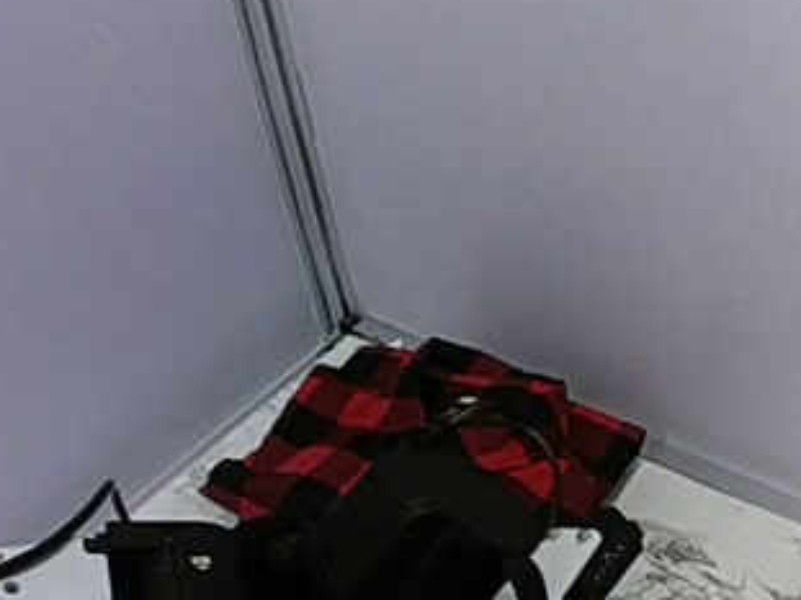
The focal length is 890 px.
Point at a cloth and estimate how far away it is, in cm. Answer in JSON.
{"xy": [361, 410], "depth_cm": 70.0}
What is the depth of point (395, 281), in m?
0.855
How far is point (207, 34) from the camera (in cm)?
71.2
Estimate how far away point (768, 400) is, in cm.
62.7
